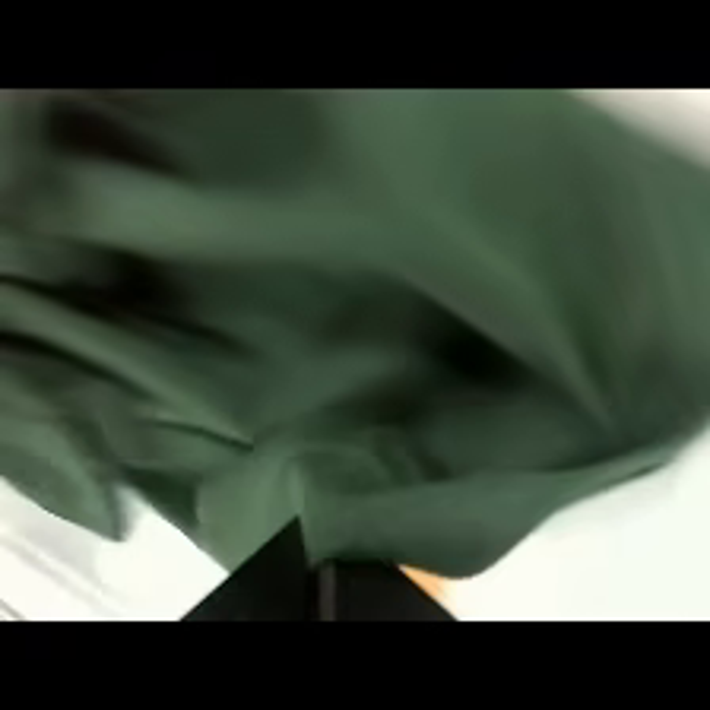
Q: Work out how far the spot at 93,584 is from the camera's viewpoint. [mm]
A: That's 450 mm.
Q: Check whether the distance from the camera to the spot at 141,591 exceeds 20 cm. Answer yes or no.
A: yes
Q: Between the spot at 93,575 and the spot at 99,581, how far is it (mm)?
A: I get 6 mm.
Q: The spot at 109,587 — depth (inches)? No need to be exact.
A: Around 17 in.
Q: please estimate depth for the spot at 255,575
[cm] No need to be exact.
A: That's 15 cm.
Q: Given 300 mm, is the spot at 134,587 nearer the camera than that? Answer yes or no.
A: no
